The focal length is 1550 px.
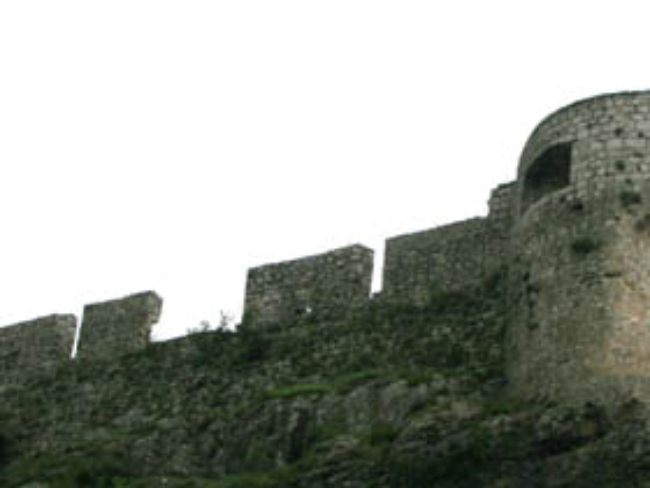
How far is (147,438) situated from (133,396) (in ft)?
5.95

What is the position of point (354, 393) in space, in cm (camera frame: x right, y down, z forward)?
(44, 225, 2326)

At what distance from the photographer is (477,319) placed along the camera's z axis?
937 inches

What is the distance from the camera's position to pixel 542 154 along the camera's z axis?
22.8 meters

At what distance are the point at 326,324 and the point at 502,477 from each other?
25.0ft

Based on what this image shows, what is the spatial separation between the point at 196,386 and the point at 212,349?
0.82 meters

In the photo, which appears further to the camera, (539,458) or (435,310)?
(435,310)

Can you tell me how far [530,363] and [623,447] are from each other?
2.96 metres

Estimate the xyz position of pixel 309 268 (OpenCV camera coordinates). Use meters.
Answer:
(-0.26, 0.43, 27.19)

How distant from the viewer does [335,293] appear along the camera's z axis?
87.1 feet

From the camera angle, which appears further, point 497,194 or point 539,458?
point 497,194

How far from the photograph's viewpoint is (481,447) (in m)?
19.6

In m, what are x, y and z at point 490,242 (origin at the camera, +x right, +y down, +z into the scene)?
(2.67, -0.02, 24.88)

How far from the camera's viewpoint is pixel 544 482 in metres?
18.4

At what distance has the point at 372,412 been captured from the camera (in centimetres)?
2270

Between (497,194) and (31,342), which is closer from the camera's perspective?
(497,194)

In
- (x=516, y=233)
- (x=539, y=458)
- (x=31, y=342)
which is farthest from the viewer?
(x=31, y=342)

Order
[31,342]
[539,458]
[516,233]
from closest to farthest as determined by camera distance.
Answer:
1. [539,458]
2. [516,233]
3. [31,342]

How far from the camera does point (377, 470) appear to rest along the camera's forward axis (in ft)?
67.3

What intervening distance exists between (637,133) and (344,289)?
6.57 m

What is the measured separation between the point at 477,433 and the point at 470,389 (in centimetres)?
216

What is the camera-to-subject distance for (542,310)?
68.9 ft

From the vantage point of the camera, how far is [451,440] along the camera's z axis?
20.1 m
